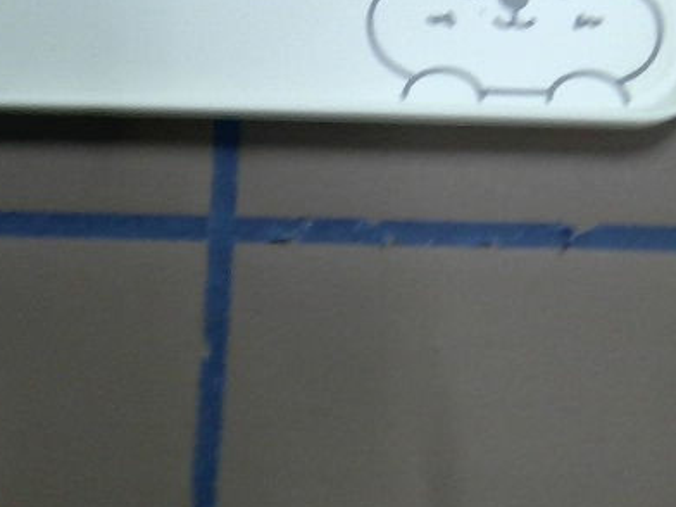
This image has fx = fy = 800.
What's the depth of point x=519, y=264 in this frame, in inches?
11.6 inches
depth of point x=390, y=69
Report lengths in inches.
12.1 inches
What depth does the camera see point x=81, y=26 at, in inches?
12.2 inches
